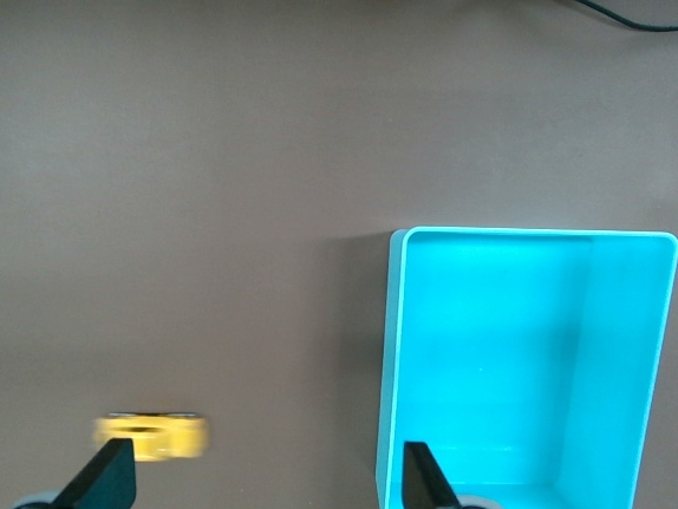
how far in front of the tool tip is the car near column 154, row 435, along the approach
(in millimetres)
344
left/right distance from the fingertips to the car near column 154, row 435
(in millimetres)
left: 156
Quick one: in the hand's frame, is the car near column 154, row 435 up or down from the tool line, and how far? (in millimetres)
down: 153
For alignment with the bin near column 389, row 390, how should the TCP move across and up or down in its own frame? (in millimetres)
right: 99 / down: 78
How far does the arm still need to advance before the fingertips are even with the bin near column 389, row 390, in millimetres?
282
